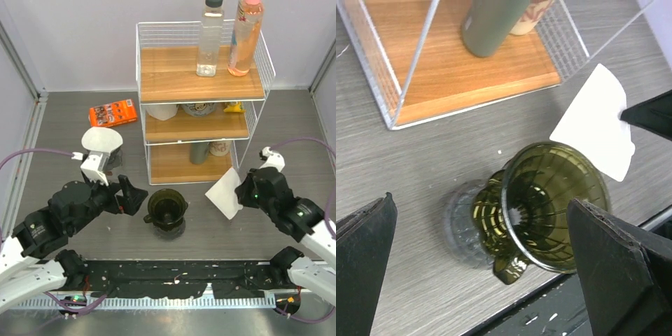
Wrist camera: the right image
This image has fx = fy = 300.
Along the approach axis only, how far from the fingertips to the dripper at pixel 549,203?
Approx. 8.3 centimetres
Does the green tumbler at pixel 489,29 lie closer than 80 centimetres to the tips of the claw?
Yes
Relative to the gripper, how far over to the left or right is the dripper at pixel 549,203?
6.3 centimetres to the right
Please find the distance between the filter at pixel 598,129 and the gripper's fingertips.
Approx. 29.8 centimetres
